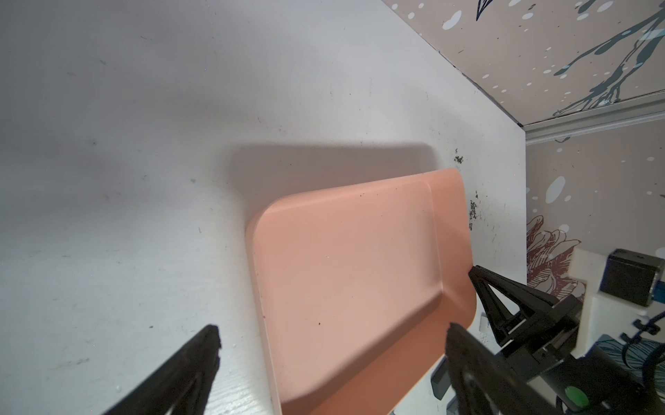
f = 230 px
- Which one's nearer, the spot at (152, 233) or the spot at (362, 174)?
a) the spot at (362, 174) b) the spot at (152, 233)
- b) the spot at (152, 233)
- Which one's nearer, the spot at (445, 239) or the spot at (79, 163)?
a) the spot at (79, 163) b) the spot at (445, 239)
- a) the spot at (79, 163)
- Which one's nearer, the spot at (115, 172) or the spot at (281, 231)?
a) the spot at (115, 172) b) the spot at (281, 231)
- a) the spot at (115, 172)
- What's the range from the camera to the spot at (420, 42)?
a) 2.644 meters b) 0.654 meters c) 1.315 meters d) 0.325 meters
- d) 0.325 meters
